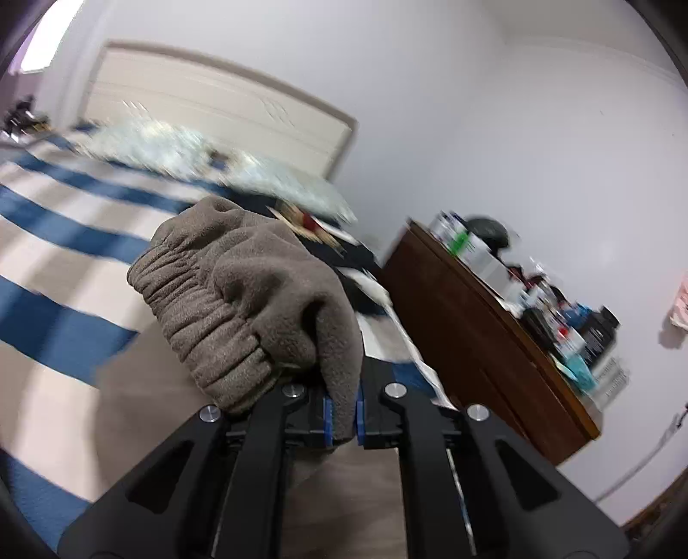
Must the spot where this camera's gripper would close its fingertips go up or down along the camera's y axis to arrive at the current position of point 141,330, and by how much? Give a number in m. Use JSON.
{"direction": "down", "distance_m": 0.050}

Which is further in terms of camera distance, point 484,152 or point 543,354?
point 484,152

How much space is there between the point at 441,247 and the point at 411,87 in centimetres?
104.1

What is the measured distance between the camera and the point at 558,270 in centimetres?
84.3

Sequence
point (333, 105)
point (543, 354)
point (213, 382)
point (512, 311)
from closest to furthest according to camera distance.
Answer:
point (213, 382) < point (543, 354) < point (512, 311) < point (333, 105)

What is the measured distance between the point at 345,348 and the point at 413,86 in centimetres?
169.2

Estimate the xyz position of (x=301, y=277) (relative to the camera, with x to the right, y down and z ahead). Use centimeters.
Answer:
(-1.2, 0.0, 8.4)

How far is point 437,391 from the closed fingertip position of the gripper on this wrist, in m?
0.540

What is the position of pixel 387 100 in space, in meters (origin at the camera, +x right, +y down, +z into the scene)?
(0.268, -1.017, 1.261)

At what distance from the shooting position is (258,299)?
83 mm

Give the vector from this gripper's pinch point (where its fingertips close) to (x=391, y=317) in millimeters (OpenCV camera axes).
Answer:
(151, 81, 641)

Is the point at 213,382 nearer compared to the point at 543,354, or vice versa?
the point at 213,382

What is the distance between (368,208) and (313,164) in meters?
0.477

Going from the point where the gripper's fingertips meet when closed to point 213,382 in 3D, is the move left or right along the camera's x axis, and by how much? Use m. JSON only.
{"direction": "left", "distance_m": 0.039}

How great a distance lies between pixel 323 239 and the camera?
631mm

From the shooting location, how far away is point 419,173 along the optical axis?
5.323 feet

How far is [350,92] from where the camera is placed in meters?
1.180

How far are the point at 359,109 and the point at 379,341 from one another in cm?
124.6

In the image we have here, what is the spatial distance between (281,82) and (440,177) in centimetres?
112.5

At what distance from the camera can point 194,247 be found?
0.322 feet

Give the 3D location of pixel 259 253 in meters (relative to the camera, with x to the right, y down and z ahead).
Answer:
(-0.029, -0.009, 0.094)

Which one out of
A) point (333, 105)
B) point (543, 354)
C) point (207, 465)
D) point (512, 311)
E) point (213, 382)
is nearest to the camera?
point (207, 465)

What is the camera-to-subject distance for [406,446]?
55 mm

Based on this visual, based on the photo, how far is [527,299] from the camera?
2.545 ft

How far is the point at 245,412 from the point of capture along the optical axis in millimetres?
72

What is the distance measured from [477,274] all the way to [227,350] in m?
0.968
